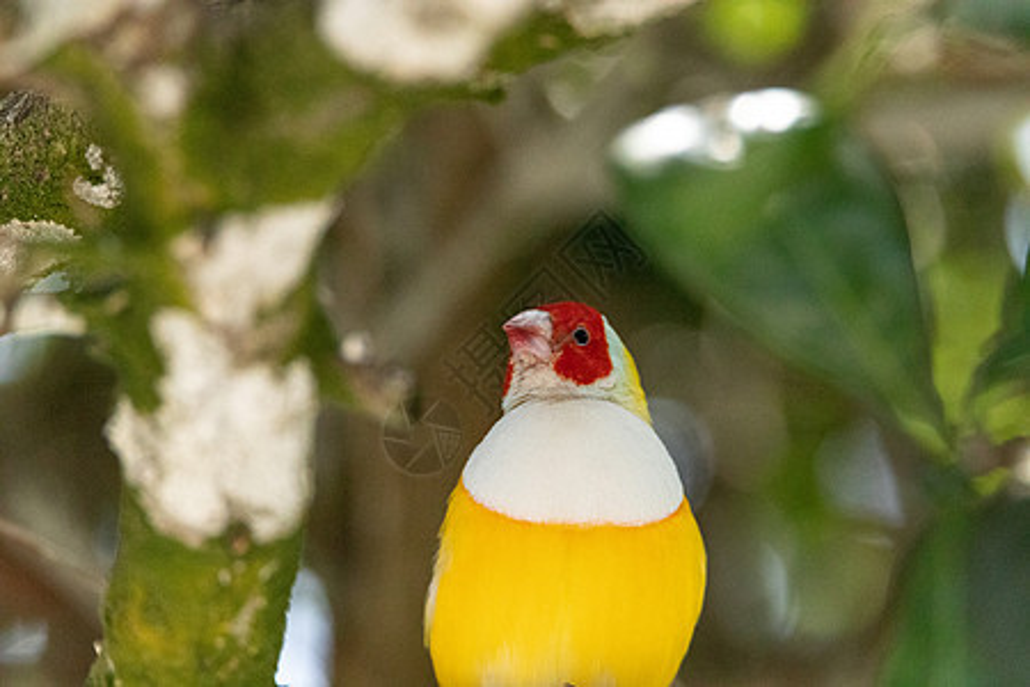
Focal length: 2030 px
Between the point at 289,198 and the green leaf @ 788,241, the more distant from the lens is the green leaf @ 788,241.
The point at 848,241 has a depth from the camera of 0.349 m.
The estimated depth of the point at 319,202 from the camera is 0.285 m.
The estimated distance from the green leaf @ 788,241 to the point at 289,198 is 0.104 m.
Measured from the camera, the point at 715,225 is 0.342 m away.
